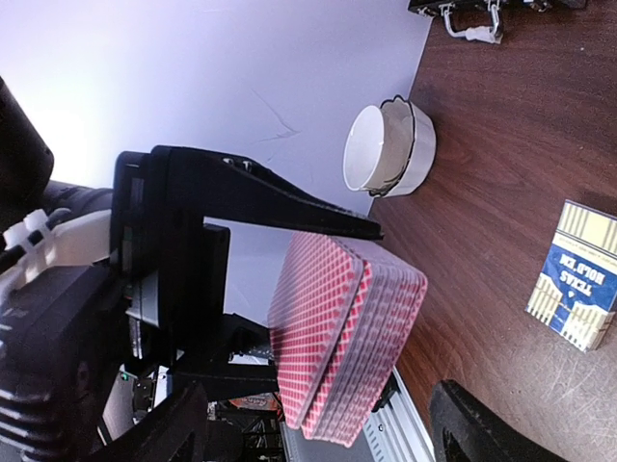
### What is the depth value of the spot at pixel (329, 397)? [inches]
about 3.4 inches

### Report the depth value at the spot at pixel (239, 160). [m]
about 0.137 meters

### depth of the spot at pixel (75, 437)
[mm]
about 48 millimeters

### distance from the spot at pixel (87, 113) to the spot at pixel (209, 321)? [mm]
about 475 millimeters

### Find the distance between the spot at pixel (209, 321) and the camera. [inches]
about 6.4 inches

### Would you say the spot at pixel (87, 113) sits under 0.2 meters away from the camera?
no

